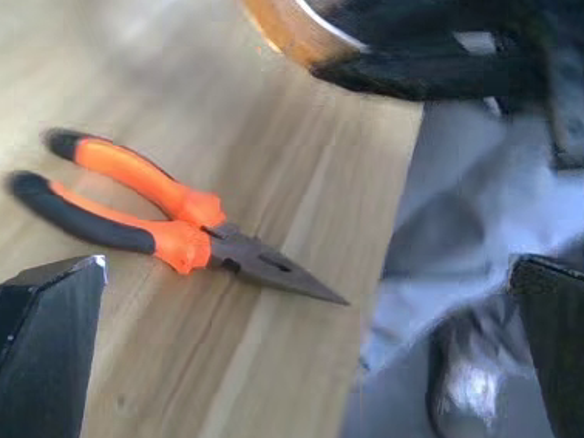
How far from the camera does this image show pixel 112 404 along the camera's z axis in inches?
8.75

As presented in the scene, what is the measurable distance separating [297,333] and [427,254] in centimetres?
61.8

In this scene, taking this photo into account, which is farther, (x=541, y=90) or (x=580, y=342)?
(x=541, y=90)

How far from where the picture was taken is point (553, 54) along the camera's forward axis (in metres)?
0.187

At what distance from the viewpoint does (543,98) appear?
0.643ft

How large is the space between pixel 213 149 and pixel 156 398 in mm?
148

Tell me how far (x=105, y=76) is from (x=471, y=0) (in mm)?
206

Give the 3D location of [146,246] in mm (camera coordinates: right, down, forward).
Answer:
(-63, 12, 261)

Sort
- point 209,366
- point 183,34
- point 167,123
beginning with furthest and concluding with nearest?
point 183,34, point 167,123, point 209,366

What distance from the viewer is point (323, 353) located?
27.6 cm

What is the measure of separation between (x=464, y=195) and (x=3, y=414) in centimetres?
79.4

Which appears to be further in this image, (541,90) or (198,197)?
(198,197)

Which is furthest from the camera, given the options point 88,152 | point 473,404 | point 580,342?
point 473,404

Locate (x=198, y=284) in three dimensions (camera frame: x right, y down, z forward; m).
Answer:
(-0.042, 0.030, 0.272)

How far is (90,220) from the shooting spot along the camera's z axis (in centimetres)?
25.3

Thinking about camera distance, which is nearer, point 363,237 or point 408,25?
point 408,25

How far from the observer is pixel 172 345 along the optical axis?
0.248 m

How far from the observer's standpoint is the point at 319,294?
0.936 ft

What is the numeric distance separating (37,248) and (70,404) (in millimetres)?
181

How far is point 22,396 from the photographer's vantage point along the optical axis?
69 millimetres

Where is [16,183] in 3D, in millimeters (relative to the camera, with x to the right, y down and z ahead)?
(-118, -15, 254)

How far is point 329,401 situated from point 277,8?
0.528 feet

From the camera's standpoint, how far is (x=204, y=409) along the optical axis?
23.6cm
